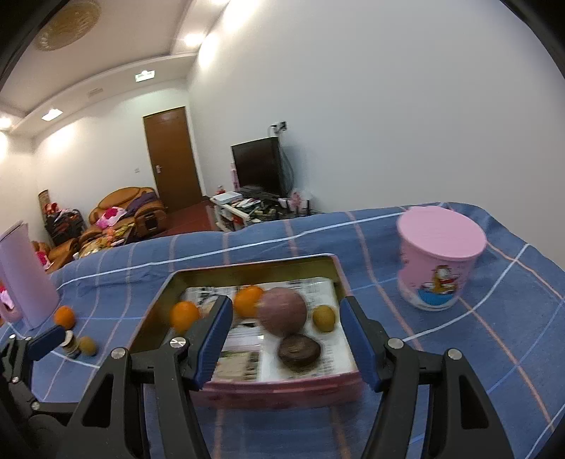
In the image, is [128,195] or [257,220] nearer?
[257,220]

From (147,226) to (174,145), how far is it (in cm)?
182.2

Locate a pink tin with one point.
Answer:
[283,390]

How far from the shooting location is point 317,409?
12.9cm

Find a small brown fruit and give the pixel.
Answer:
(87, 345)

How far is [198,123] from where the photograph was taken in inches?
123.62

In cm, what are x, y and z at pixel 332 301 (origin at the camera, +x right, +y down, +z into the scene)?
(5.3, 6.5, 23.3)

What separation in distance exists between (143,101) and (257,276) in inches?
180.63

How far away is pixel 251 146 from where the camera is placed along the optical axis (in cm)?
160.9

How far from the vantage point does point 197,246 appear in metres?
0.294

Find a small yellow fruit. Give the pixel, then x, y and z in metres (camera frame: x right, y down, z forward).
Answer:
(324, 318), at (0.037, 0.069, 0.190)

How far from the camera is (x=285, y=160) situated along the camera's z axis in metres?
1.521

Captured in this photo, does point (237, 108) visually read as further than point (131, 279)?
Yes

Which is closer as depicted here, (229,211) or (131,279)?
(131,279)

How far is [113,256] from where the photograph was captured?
301 mm

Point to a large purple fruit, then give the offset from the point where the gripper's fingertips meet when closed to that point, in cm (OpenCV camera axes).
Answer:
(283, 311), offset (-0.2, 2.1, 4.8)

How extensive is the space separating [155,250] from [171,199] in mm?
4127

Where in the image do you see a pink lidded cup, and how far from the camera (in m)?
[440, 258], 0.152 m

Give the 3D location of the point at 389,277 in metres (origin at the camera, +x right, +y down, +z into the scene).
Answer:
(0.133, 0.043, 0.251)

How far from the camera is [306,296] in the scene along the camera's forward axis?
24.6 cm

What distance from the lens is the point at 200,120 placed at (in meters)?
3.031

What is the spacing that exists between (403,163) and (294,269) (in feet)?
2.927
